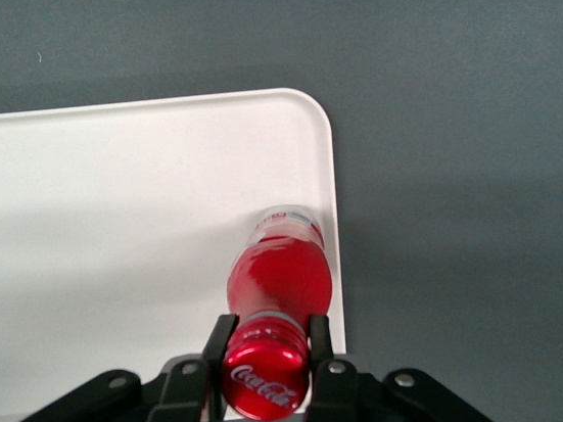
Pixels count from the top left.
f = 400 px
Question: Estimate how far from the lens the coke bottle at pixel x=279, y=283 is. Measure in inches. No need to be exact. Format: JSON
Answer: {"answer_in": 7}

Question: How far from the camera would you say the spot at x=35, y=55 is, in inches? No need to be exact. Format: JSON
Answer: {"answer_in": 11}

Question: Depth to the tray at pixel x=115, y=221, please. Measure in inches. No need to be exact. Format: JSON
Answer: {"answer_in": 12}

Question: The spot at x=431, y=146 is how far from the camera, in inches? No need to be exact. Format: JSON
Answer: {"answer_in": 11}

Question: Quick one: depth of the spot at x=76, y=173, in inches? No need to be exact. Format: JSON
Answer: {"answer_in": 11}

Question: I want to know how far the spot at x=332, y=18 is from the camera. Measure in inches. No need to be exact. Format: JSON
Answer: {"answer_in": 11}

Question: What's the camera's distance to the spot at x=110, y=3, in inches? No need to be exact. Format: JSON
Answer: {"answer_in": 10}

